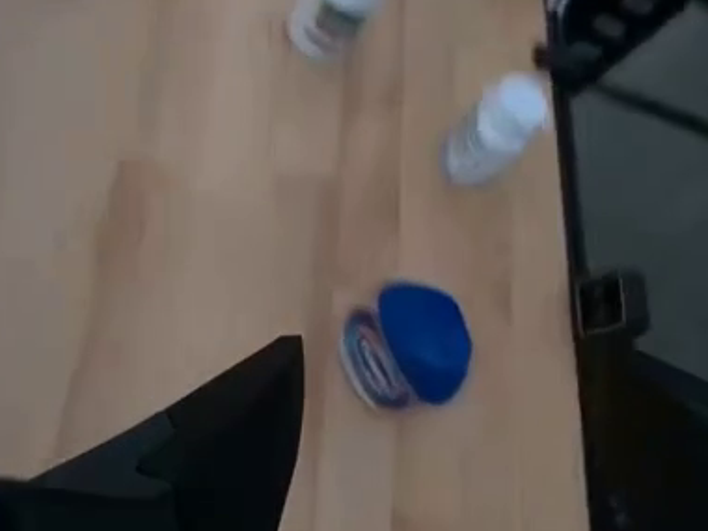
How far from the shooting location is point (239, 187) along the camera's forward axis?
0.399 meters

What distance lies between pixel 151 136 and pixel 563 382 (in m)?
0.334

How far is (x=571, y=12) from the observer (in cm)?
69.3

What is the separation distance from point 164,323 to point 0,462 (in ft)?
0.335

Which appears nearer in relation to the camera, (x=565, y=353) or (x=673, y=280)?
(x=565, y=353)

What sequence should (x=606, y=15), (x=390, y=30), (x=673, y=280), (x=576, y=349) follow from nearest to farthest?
(x=576, y=349), (x=390, y=30), (x=606, y=15), (x=673, y=280)

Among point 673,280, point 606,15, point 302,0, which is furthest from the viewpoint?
point 673,280

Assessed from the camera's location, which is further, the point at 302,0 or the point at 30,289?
the point at 302,0

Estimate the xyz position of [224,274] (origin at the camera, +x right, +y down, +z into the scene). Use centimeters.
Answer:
(-7.8, 0.6, 37.6)

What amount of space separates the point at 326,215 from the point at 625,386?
336 millimetres

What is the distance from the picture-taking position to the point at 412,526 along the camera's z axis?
36.6 centimetres

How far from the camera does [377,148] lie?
17.65 inches

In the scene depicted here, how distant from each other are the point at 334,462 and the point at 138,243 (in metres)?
0.174

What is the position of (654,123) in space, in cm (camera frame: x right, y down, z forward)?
(105.0, -49.4, 202.3)

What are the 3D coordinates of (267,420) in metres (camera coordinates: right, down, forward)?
(-0.012, 0.021, 0.084)

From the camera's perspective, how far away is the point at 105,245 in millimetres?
356

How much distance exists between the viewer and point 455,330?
1.032 feet

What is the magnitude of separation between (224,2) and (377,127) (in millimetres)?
141

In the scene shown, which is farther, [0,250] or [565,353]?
[565,353]

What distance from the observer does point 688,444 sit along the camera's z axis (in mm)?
72

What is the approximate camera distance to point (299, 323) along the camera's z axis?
15.05 inches

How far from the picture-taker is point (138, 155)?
381 millimetres

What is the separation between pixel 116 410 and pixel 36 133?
6.63 inches
